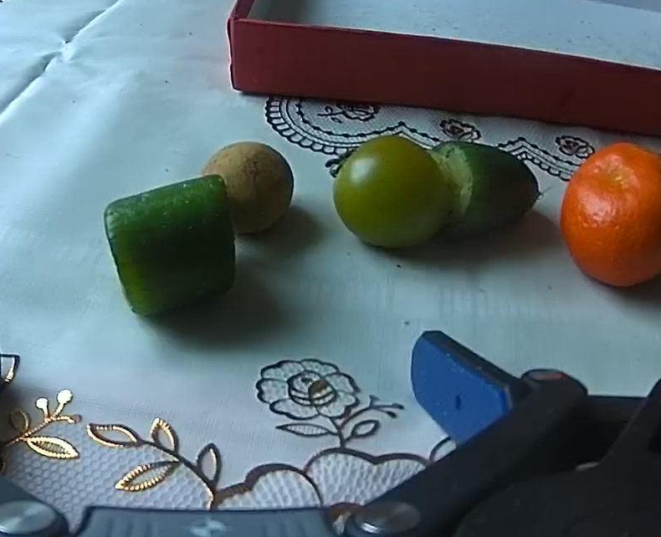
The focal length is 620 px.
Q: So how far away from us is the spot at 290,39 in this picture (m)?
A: Roughly 0.242 meters
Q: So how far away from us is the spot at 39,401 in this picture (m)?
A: Roughly 0.141 meters
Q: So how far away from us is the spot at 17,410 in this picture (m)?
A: Roughly 0.138 meters
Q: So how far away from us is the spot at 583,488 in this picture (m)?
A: Roughly 0.069 meters
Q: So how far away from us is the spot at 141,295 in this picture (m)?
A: Roughly 0.156 meters
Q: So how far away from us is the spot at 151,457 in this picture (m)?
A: Roughly 0.135 meters
